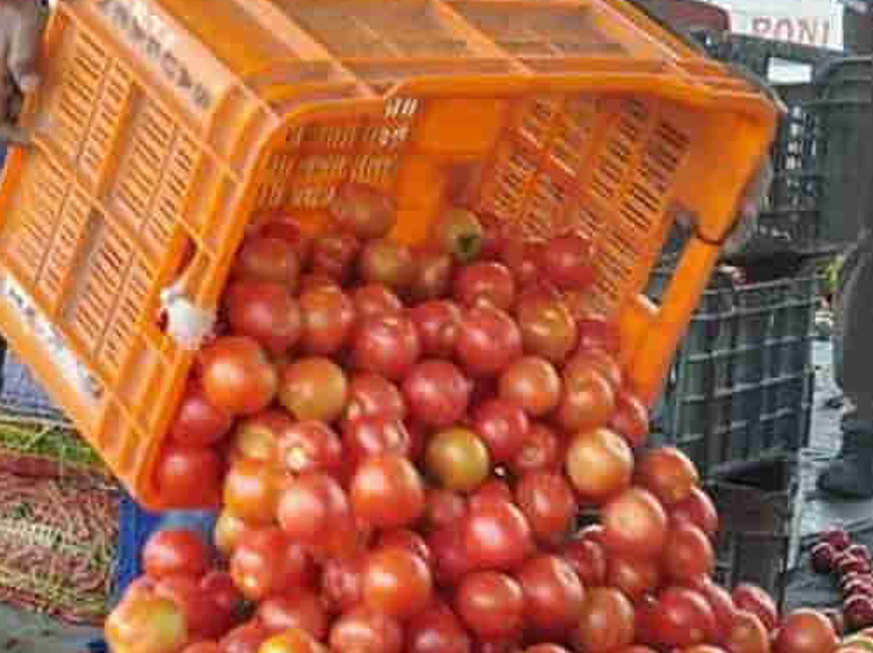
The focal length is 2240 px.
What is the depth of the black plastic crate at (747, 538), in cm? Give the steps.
Endpoints: (787, 458), (780, 600)
True size ≈ 26.9 cm
Apparent size = √((787 - 780)² + (600 - 458)²) = 142 px
Distance = focal length · true size / apparent size = 2240 · 26.9 / 142 = 424.3 cm
